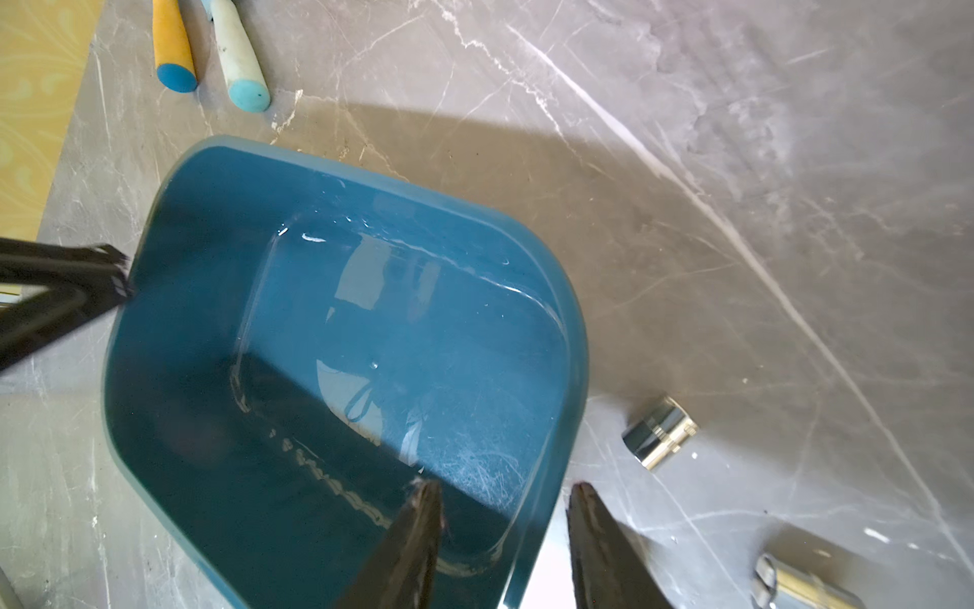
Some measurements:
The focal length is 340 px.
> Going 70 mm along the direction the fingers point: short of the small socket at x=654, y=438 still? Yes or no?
No
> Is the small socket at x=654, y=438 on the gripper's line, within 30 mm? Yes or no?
No
